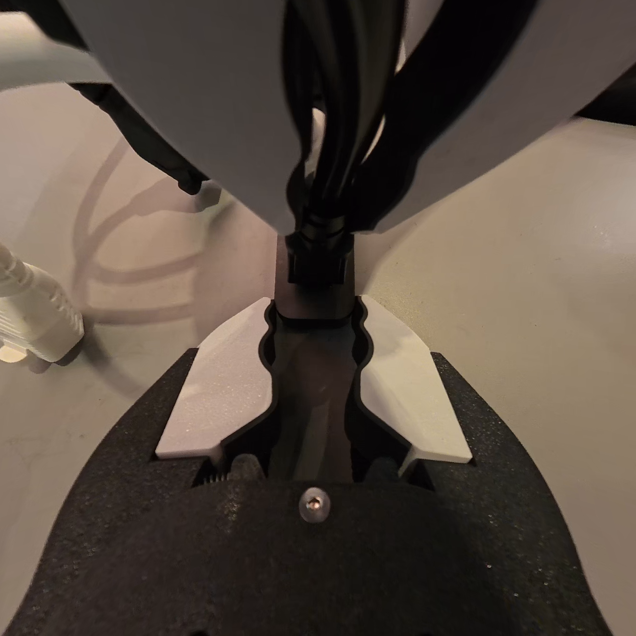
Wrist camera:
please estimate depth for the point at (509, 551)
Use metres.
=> 0.047
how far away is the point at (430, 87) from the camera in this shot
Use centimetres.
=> 4.1
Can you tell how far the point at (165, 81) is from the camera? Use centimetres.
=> 3.2
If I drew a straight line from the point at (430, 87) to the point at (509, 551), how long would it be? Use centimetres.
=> 7.9
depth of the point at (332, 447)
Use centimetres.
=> 13.1
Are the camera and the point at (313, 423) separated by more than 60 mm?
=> Yes
